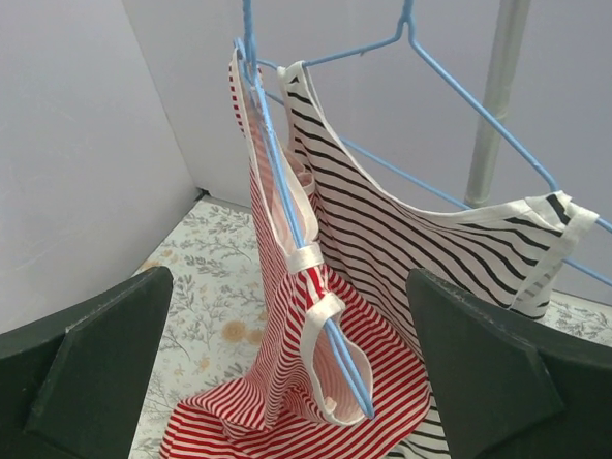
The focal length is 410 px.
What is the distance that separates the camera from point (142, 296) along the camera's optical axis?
4.72 inches

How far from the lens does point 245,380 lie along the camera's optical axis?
1.646ft

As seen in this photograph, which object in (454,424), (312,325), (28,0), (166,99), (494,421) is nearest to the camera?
(494,421)

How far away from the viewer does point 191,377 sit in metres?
0.60

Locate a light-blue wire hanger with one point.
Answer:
(277, 172)

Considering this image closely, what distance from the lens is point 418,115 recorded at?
558 mm

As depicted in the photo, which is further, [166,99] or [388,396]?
[166,99]

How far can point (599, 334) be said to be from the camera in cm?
58.8

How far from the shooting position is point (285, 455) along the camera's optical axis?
0.50 metres

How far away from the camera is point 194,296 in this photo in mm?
703

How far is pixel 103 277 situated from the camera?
740 millimetres

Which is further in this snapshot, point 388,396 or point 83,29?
point 83,29

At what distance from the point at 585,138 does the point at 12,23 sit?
727 millimetres

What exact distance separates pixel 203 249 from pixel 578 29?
646 millimetres

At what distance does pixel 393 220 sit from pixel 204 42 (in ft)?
1.49

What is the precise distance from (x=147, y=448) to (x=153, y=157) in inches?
20.00

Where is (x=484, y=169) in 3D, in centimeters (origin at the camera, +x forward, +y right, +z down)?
(39.8, 17.3, -5.9)

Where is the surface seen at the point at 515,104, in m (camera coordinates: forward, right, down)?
(0.494, 0.253, -0.151)
